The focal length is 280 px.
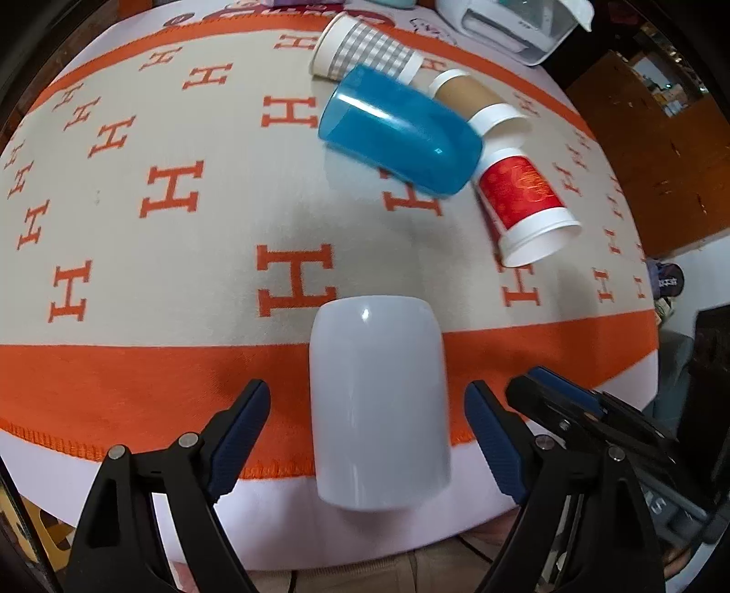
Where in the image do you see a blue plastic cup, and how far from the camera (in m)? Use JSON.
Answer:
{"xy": [402, 130], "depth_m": 0.146}

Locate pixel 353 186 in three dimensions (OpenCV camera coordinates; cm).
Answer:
(-0.7, -8.5, 18.1)

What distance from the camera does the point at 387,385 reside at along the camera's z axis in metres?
0.10

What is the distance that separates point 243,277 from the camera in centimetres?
15.1

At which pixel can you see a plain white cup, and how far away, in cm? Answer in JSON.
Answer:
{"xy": [378, 402], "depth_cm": 10.3}

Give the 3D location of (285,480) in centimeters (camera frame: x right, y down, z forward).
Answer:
(-4.5, 9.8, 13.6)

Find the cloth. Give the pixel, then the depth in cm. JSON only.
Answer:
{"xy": [159, 227], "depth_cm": 14.1}

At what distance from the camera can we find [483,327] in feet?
0.61

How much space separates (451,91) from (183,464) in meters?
0.29

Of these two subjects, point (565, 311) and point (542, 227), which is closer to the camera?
point (542, 227)

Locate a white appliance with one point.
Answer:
(510, 18)

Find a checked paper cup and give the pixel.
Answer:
(365, 52)

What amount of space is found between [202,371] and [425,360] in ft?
0.39

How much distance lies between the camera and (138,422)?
0.381 ft

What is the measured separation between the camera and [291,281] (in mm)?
158

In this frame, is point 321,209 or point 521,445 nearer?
point 521,445

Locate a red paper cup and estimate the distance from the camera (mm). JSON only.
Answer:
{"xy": [524, 205], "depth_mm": 156}

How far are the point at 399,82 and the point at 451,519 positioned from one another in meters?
0.31

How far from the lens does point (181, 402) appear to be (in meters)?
0.13

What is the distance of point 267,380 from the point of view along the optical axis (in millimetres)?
144

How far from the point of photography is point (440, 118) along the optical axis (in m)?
0.15

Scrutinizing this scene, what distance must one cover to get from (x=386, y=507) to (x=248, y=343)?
0.11 m

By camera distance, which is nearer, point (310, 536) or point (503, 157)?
point (310, 536)
